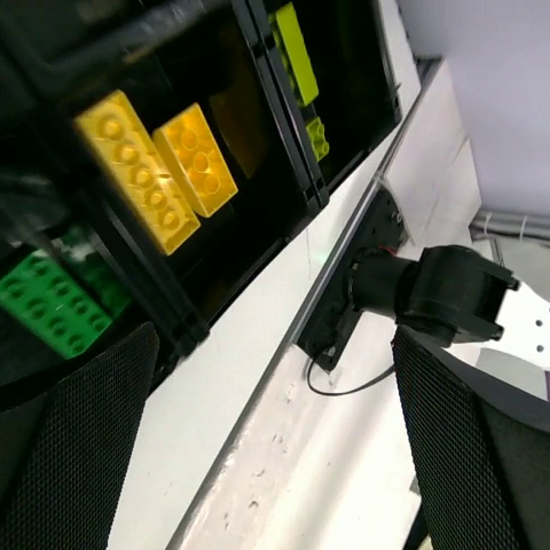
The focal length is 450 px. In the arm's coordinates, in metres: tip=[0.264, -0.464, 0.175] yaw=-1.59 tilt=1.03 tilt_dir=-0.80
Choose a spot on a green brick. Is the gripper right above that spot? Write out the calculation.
Green brick: pixel (38, 292)
Where the gripper would land: (135, 286)
Offset right in the image ≈ -0.019 m
Offset up in the image ≈ -0.011 m
Image right, in the arm's axes = (cos(yaw), sin(yaw)) = (cos(-1.59), sin(-1.59)) = (-0.019, -1.000)
Image up, in the arm's axes = (-sin(yaw), cos(yaw)) = (1.000, -0.019)
Move = offset right × image right + offset up × image up = -0.019 × (-0.019, -1.000) + (-0.011) × (1.000, -0.019) = (-0.011, 0.019) m
New position = tip + move = (0.264, -0.464) + (-0.011, 0.019) = (0.253, -0.445) m
Length of the move = √((-0.011)² + 0.019²) = 0.022 m
Lined up (within 0.02 m)? 0.022 ≥ 0.02, so no
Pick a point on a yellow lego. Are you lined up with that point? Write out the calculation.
Yellow lego: pixel (189, 149)
Where the gripper would land: (135, 286)
Offset right in the image ≈ 0.072 m
Offset up in the image ≈ 0.064 m
Image right, in the arm's axes = (cos(yaw), sin(yaw)) = (cos(-1.59), sin(-1.59)) = (-0.019, -1.000)
Image up, in the arm's axes = (-sin(yaw), cos(yaw)) = (1.000, -0.019)
Move = offset right × image right + offset up × image up = 0.072 × (-0.019, -1.000) + 0.064 × (1.000, -0.019) = (0.063, -0.073) m
New position = tip + move = (0.264, -0.464) + (0.063, -0.073) = (0.327, -0.537) m
Length of the move = √(0.063² + (-0.073)²) = 0.096 m
Lined up (within 0.02 m)? 0.096 ≥ 0.02, so no
